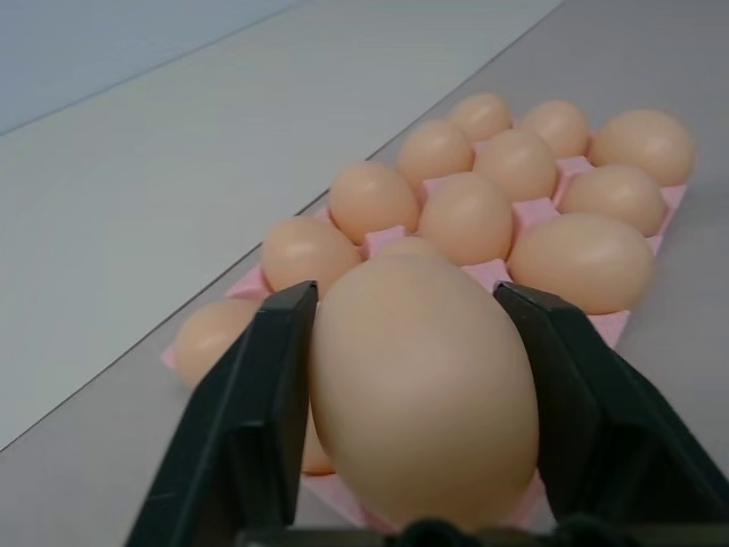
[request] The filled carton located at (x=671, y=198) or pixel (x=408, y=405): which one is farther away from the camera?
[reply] It's the filled carton located at (x=671, y=198).
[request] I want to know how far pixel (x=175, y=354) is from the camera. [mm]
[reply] About 156 millimetres.
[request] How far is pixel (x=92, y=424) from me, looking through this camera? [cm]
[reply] Around 18.7 centimetres.
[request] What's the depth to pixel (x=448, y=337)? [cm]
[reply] About 7.2 centimetres.
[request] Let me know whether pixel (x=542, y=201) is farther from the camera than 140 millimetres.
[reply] yes
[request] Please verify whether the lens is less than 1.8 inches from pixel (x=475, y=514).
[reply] no
